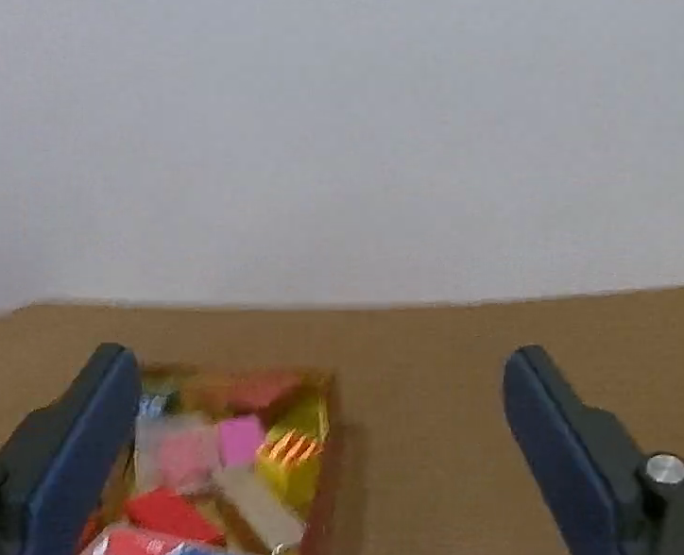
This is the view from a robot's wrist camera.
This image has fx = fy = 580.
How much distance separates the camera from pixel (73, 297)? (in centimeters)
Answer: 73.4
Between pixel (501, 152) and pixel (538, 428), what's the distance? (in centimeters)
Answer: 52.1
From the camera's point of view, is pixel (538, 428) or pixel (417, 163) farther away?
Answer: pixel (417, 163)
More than 80 centimetres between the camera and pixel (461, 102)?
Answer: No
What's the distance to pixel (501, 152) from the camera position? (in centimeters)
Answer: 58.0
Give me the range from the camera to pixel (601, 57). (in centimeters)
Answer: 52.4
If I'm looking through this camera, how far away is pixel (333, 92)? (in centimeters)
Answer: 59.1
